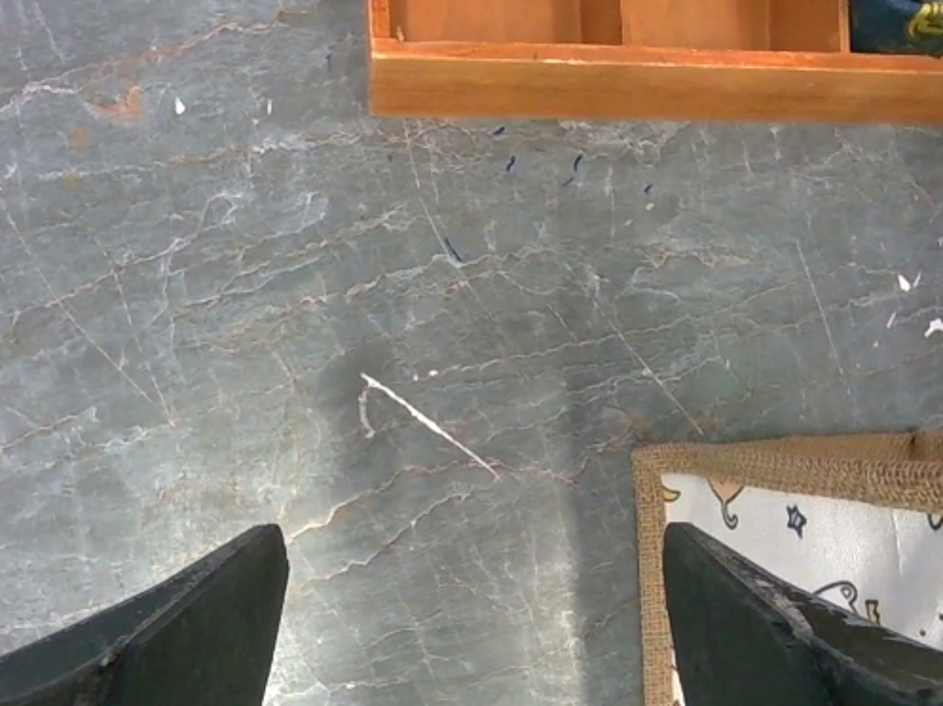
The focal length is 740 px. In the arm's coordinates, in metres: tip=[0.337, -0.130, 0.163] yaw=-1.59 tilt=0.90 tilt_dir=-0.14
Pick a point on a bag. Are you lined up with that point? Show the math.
Bag: pixel (940, 23)
Going straight down, the gripper lands at: (419, 496)
Gap right in the image: about 0.175 m
Gap up in the image: about 0.162 m
Image right, in the arm's axes = (cos(yaw), sin(yaw)) = (cos(-1.59), sin(-1.59)) = (-0.019, -1.000)
Image up, in the arm's axes = (-sin(yaw), cos(yaw)) = (1.000, -0.019)
Move = gap right * image right + gap up * image up = 0.175 * (-0.019, -1.000) + 0.162 * (1.000, -0.019) = (0.159, -0.178) m
Goal = tip + move = (0.337, -0.130) + (0.159, -0.178) = (0.496, -0.308) m
Distance to move = sqrt(0.159^2 + (-0.178)^2) = 0.239 m
Lined up (within 0.02 m)? 0.239 >= 0.02, so no
